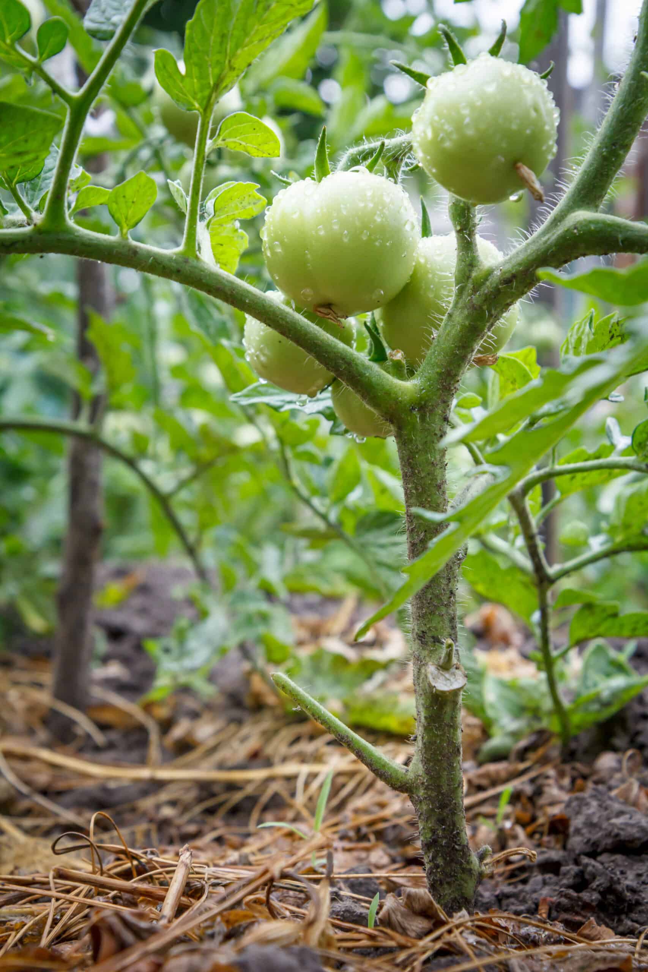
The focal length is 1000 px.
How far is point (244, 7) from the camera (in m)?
0.364
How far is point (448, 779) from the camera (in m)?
0.409
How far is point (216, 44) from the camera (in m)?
0.370
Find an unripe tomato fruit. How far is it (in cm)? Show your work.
Pixel: (341, 242)
Opposite edges: (263, 250), (417, 232)
Size in the image = √((417 - 263)² + (250 - 232)²) = 155 px
Physical size ≈ 5.9 cm
Distance = focal length · physical size / size in the image = 1000 · 5.9 / 155 = 38.1 cm
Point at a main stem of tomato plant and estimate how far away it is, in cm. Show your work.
Pixel: (431, 692)
Opposite edges: (420, 412), (447, 910)
Size in the image = √((447 - 420)² + (910 - 412)²) = 499 px
Physical size ≈ 20.3 cm
Distance = focal length · physical size / size in the image = 1000 · 20.3 / 499 = 40.7 cm
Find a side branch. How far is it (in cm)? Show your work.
Pixel: (543, 606)
Opposite edges: (516, 490), (565, 745)
Size in the image = √((565 - 516)² + (745 - 490)²) = 260 px
Physical size ≈ 13.9 cm
Distance = focal length · physical size / size in the image = 1000 · 13.9 / 260 = 53.5 cm
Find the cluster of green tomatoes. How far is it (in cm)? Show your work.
Pixel: (384, 233)
Opposite edges: (273, 382), (530, 73)
Size in the image = √((530 - 273)² + (382 - 73)²) = 402 px
Physical size ≈ 15.3 cm
Distance = focal length · physical size / size in the image = 1000 · 15.3 / 402 = 38.1 cm
